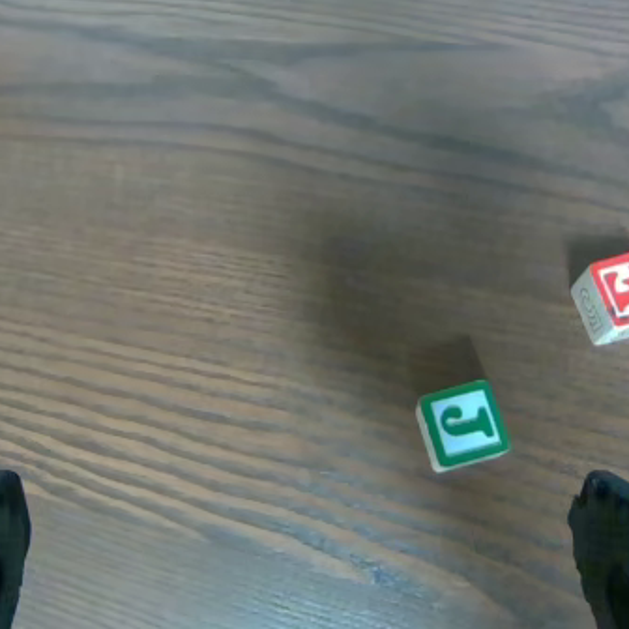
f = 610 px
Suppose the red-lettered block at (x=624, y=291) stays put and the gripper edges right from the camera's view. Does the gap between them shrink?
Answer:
yes
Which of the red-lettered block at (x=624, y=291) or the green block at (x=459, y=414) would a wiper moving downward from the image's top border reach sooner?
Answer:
the red-lettered block
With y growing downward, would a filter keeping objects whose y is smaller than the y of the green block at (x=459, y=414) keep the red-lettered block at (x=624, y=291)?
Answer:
yes
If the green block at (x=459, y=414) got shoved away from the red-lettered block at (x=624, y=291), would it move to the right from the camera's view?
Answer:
no
